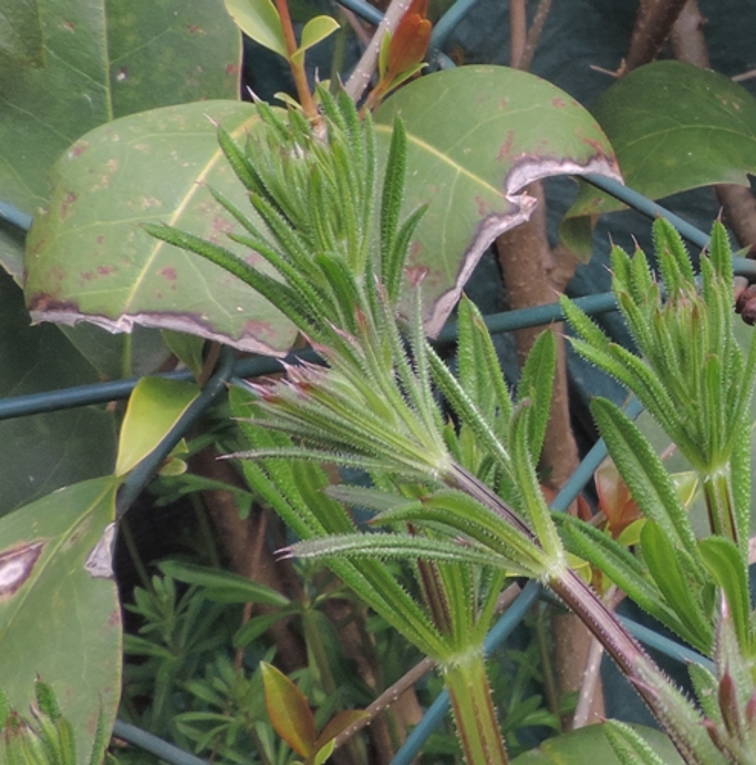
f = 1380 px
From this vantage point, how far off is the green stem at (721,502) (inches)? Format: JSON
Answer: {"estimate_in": 6.1}
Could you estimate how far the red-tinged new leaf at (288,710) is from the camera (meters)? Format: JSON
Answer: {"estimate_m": 0.222}
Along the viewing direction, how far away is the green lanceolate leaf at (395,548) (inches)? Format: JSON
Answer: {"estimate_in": 5.9}
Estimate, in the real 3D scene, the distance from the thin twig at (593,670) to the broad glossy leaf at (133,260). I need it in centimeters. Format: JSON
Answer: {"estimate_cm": 11.2}
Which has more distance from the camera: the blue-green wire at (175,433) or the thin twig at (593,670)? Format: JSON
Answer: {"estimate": "thin twig"}
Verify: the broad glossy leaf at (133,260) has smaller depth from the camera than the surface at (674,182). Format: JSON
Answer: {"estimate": true}
